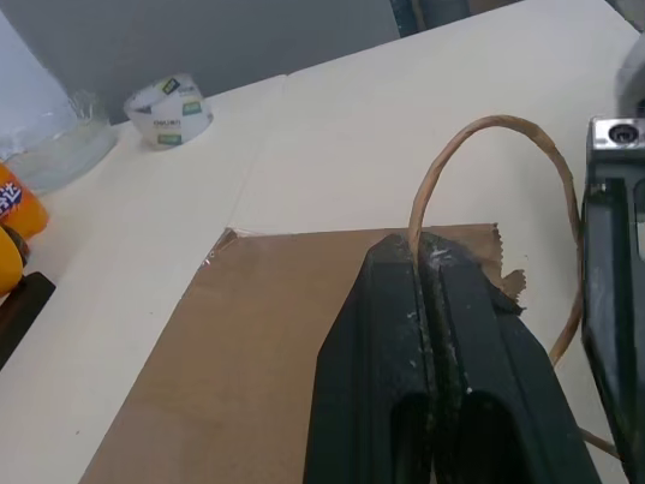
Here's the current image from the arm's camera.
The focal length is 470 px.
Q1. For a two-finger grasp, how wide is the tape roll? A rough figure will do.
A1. approximately 3 inches

